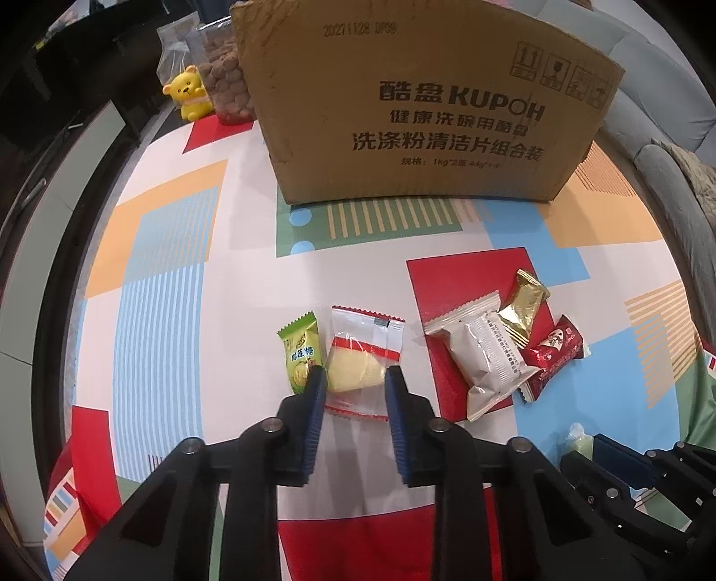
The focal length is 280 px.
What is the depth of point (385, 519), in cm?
11.8
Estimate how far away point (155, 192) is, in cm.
22.6
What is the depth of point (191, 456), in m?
0.059
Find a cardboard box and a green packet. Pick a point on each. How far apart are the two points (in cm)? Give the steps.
Cardboard box: at (396, 97), depth ≈ 11.2 cm
Green packet: at (299, 335), depth ≈ 14.9 cm
Offset across the image ≈ 13.5 cm
Depth offset = 14.9 − 11.2 = 3.7 cm
Total distance = √(offset across the image² + depth offset²) = √(13.5² + 3.7²) = 14.0 cm
